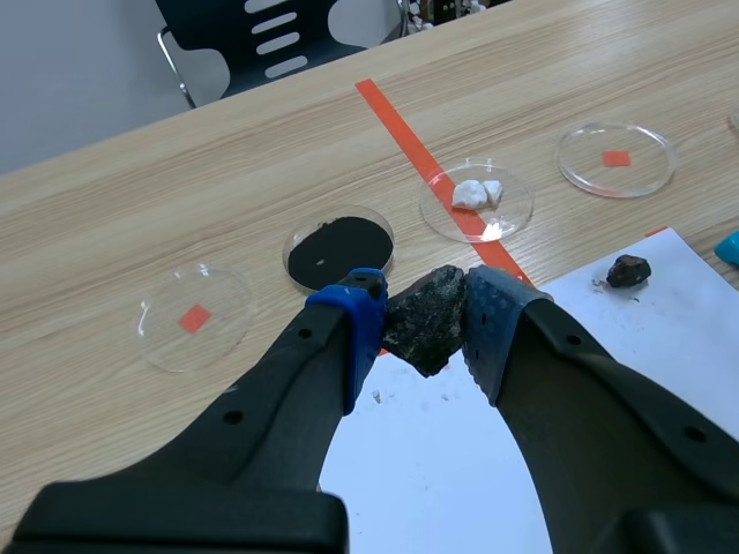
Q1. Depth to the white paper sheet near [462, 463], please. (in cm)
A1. 25.4 cm

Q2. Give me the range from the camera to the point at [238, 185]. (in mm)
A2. 420 mm

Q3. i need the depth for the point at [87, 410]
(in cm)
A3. 30.4 cm

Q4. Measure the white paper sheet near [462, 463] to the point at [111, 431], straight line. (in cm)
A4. 22.4 cm

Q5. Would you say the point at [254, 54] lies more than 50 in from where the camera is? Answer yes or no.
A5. No

